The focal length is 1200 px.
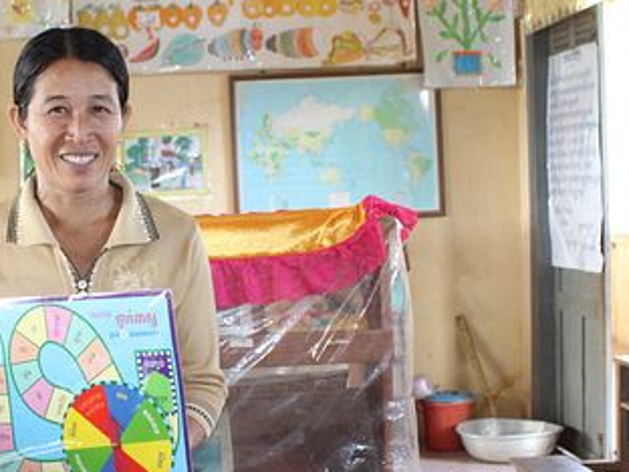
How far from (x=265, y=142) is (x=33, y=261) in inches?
206

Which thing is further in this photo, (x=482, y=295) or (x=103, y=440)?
(x=482, y=295)

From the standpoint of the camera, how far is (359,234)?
2.86 m

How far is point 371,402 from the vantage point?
9.61ft

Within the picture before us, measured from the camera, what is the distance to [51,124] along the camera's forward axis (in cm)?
173

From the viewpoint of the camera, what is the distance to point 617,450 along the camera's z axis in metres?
4.81

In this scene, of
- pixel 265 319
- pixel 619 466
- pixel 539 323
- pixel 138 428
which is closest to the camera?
pixel 138 428

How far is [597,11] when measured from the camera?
19.7 ft

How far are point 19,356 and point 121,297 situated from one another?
179 mm

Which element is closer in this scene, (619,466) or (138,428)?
(138,428)

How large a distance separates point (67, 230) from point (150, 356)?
0.89 feet

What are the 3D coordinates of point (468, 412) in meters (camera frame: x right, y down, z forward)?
(0.86, 1.00, 6.95)

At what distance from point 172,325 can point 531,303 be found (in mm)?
5576

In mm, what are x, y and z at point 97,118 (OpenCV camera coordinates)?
(-317, -173, 1734)

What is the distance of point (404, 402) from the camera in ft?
9.68

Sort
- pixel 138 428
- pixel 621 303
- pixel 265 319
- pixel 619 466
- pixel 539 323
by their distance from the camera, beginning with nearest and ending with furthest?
1. pixel 138 428
2. pixel 265 319
3. pixel 619 466
4. pixel 621 303
5. pixel 539 323

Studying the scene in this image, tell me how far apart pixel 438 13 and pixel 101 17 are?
1.94 meters

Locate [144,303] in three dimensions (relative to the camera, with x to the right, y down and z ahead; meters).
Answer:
(-0.24, 0.09, 1.66)

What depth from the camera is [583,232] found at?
636cm

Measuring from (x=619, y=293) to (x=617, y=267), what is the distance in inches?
5.1

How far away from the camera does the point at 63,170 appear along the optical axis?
173 cm

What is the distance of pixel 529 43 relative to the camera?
22.9 ft
